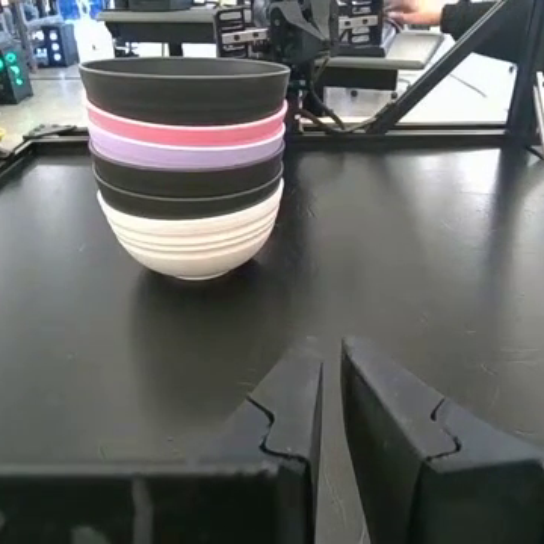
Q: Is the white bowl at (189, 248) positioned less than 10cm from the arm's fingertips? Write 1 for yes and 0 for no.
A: 0
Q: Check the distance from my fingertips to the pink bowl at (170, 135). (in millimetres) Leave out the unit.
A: 244
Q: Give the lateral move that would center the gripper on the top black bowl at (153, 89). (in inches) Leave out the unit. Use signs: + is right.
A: -3.7
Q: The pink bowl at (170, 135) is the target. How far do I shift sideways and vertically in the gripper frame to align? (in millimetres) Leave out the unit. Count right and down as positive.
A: -85, -34
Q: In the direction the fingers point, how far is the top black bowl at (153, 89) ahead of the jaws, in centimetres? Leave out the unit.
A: 22.4
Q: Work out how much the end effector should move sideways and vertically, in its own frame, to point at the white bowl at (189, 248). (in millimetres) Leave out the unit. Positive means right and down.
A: -80, 45
